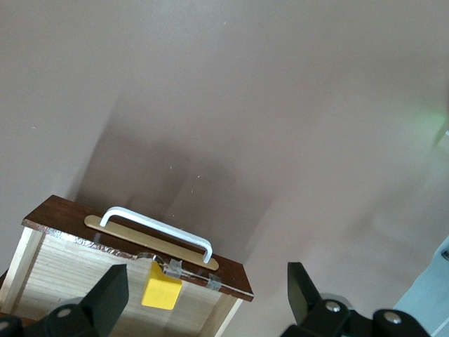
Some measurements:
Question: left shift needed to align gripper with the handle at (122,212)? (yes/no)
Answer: yes

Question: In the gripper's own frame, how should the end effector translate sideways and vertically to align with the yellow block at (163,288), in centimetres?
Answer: left 7.9 cm and down 13.9 cm

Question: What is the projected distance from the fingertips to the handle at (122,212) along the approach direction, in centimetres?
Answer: 20.7 cm

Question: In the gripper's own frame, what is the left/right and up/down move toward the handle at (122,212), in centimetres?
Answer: left 12.9 cm and down 2.3 cm

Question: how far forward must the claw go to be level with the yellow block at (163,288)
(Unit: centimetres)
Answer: 21.6 cm

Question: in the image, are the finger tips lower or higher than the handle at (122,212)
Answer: lower

